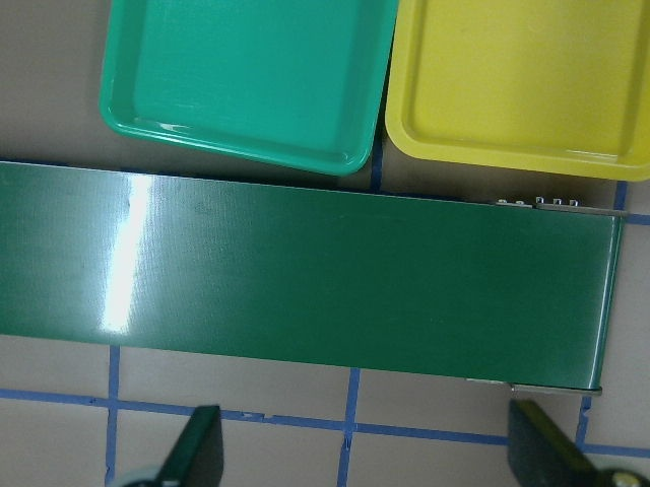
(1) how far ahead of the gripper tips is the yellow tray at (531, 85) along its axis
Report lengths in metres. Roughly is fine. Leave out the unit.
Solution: 0.30
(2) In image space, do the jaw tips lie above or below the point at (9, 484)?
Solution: above
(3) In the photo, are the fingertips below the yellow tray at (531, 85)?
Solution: yes
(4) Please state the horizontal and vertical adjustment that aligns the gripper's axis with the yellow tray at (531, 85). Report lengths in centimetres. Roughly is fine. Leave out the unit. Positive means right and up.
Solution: [18, 17]
